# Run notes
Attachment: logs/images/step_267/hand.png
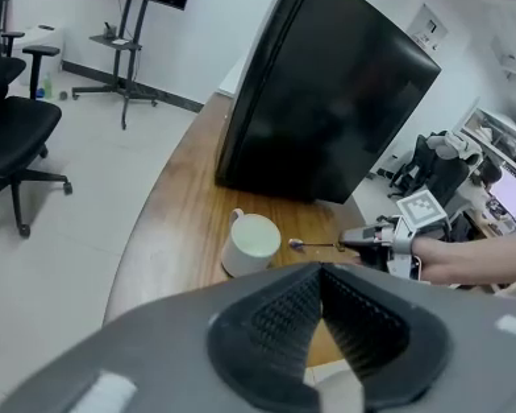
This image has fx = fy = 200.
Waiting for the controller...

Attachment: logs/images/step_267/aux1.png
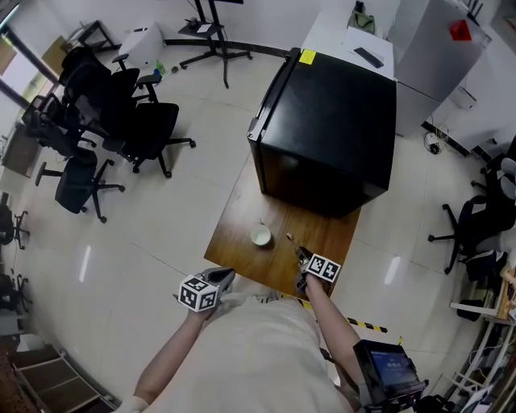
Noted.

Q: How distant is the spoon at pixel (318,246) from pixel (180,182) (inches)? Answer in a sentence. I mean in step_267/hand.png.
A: I'd say 14.0 inches.
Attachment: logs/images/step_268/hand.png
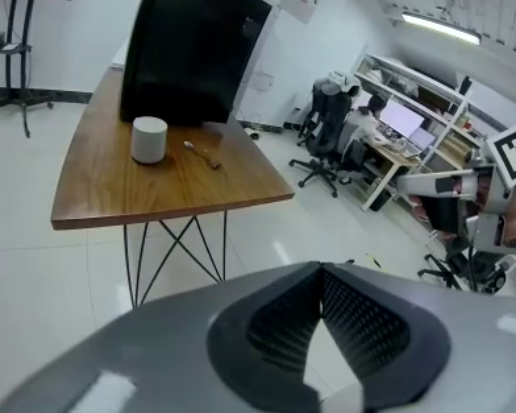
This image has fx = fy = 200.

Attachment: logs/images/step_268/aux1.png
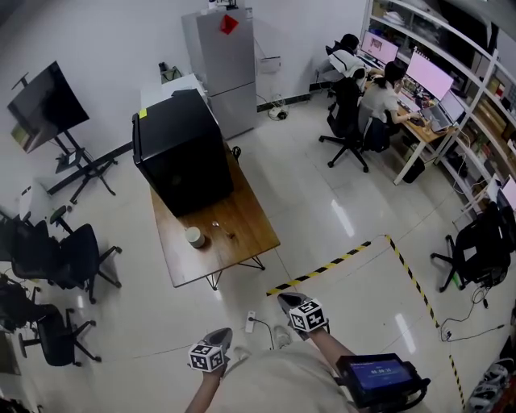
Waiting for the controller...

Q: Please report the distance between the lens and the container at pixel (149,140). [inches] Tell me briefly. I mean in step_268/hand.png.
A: Around 17.9 inches.
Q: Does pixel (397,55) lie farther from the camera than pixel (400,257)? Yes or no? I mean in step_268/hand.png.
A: yes
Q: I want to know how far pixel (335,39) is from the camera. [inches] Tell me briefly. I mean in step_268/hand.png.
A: 84.0 inches from the camera.
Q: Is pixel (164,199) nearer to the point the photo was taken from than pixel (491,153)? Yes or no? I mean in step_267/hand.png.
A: yes
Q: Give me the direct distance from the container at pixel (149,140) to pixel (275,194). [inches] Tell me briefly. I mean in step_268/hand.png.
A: Estimated: 14.2 inches.
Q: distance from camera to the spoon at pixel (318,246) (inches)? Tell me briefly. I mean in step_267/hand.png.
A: 18.6 inches or so.
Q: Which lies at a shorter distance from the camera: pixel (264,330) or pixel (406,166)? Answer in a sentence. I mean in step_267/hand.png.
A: It's pixel (264,330).
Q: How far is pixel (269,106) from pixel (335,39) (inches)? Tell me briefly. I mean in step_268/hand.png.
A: ~57.3 inches
